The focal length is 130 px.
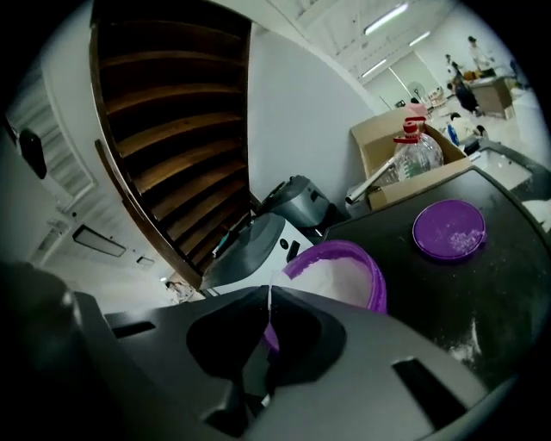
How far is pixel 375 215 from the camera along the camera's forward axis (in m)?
0.364

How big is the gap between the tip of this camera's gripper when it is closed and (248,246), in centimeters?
40.1

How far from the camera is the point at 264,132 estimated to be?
47.33 inches

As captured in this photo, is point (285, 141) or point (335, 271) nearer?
point (335, 271)

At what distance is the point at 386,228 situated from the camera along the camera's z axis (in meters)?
0.298

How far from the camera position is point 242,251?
1.603ft

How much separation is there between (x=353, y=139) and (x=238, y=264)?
130.5 centimetres

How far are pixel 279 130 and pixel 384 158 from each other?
0.973 m

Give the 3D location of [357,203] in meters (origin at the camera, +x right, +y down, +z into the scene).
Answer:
(0.605, -0.143, 0.824)

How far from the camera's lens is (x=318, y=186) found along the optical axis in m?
1.352

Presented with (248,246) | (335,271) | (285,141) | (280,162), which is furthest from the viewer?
(280,162)

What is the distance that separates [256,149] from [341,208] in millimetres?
1182

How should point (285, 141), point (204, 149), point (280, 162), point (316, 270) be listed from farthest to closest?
1. point (280, 162)
2. point (285, 141)
3. point (204, 149)
4. point (316, 270)

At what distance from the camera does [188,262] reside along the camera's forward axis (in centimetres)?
129.4

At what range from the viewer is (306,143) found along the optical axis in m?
1.122

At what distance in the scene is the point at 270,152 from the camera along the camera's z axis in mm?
1331

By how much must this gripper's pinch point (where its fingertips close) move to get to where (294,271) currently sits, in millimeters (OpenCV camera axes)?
(46, 31, 112)

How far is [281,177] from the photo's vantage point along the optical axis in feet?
4.912

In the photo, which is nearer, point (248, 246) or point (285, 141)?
point (248, 246)

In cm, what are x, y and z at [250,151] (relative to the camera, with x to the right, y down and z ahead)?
(-25.8, -86.2, 141.4)

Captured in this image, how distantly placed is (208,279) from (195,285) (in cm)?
92.5

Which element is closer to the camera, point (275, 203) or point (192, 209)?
point (275, 203)

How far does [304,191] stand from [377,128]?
77.1cm

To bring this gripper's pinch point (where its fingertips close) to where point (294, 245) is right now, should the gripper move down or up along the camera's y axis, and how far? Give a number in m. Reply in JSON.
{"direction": "down", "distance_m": 0.051}

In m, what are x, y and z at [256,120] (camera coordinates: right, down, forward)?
(-0.173, -1.081, 1.139)

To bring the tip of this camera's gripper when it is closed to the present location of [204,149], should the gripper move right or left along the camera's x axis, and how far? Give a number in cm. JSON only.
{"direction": "left", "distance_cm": 61.3}

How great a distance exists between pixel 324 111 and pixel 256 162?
914 mm
